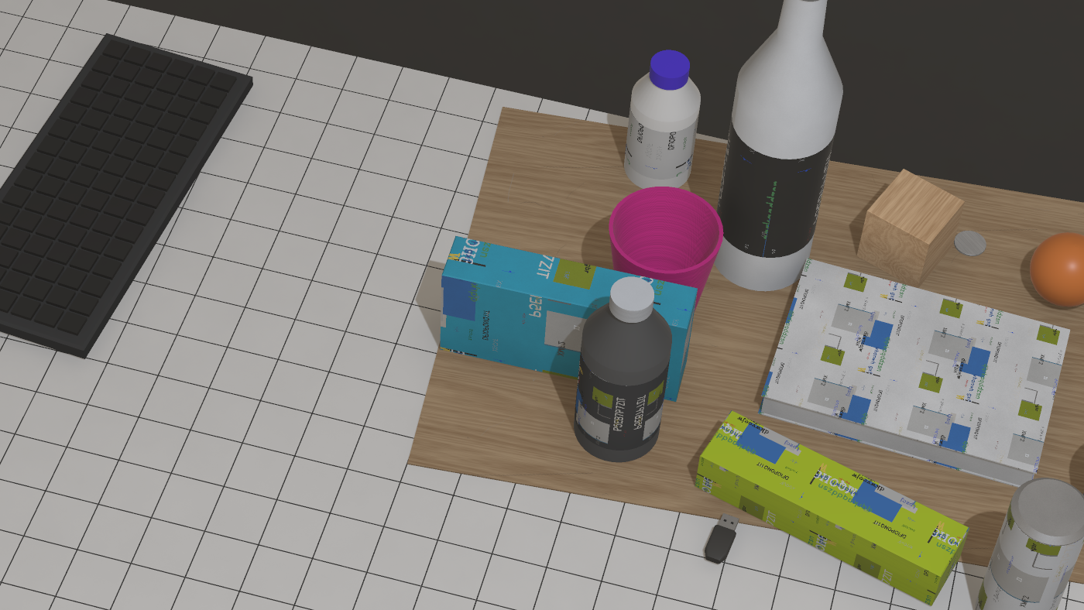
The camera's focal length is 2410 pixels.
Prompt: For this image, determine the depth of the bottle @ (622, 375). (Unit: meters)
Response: 1.66

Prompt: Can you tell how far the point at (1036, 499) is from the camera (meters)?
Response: 1.57

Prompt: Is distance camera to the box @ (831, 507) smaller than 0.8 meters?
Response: no

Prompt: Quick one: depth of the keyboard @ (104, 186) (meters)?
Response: 1.86

